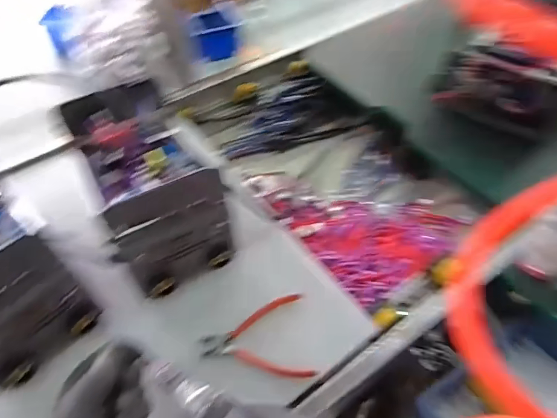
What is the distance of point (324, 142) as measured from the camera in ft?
2.92

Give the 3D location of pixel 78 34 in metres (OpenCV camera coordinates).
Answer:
(-0.371, -0.322, 0.784)

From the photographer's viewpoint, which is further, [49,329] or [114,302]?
[114,302]

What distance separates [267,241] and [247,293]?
78 millimetres

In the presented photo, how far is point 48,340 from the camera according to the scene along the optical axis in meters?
0.51

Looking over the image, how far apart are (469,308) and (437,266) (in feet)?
0.25

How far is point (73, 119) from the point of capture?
1.831ft

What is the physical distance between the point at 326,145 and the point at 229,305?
0.44 metres

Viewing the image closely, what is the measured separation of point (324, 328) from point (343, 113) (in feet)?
1.63

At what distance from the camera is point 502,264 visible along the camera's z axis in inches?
24.02

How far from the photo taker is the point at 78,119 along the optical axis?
561 millimetres

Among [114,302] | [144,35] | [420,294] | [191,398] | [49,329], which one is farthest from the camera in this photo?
[144,35]

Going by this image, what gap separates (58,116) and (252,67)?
0.47 m

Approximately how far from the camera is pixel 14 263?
0.46m

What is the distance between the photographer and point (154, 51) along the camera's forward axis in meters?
0.84

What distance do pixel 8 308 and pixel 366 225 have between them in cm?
52.3

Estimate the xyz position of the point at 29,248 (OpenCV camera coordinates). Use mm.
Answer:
(-275, 44, 468)

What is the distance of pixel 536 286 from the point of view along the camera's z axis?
59.5 cm

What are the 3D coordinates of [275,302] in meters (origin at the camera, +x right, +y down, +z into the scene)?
(-0.004, 0.130, 0.585)

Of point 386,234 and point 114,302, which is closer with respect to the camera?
point 114,302

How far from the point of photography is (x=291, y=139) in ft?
2.94

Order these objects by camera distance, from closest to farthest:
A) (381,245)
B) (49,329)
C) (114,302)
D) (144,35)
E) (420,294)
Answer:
1. (49,329)
2. (114,302)
3. (420,294)
4. (381,245)
5. (144,35)
